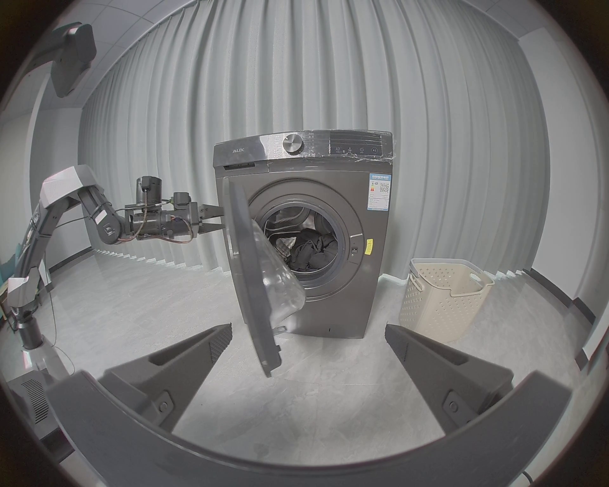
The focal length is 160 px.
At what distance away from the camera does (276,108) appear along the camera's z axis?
2.749 feet

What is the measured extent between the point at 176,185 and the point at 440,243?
82.44 inches

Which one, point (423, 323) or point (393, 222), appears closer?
point (423, 323)

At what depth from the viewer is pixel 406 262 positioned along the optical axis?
1084 millimetres

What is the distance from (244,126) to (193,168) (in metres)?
0.477

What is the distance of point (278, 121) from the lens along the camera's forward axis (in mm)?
862

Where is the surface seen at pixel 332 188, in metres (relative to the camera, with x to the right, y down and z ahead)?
(0.083, -0.162, 0.475)

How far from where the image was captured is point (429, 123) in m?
0.730

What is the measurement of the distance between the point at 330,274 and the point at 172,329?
0.905 metres

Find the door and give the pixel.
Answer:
(250, 285)

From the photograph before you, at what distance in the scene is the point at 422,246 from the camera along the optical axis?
1034mm

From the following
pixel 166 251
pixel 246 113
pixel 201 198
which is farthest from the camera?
pixel 166 251

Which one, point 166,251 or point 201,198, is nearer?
point 201,198

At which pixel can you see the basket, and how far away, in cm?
(447, 295), 48.4 cm

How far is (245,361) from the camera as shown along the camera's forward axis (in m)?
0.586

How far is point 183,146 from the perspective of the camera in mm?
934

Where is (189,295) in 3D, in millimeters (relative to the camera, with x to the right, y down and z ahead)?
(-807, 371, 979)

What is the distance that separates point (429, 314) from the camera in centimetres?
53.1

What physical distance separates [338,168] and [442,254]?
1.139 meters
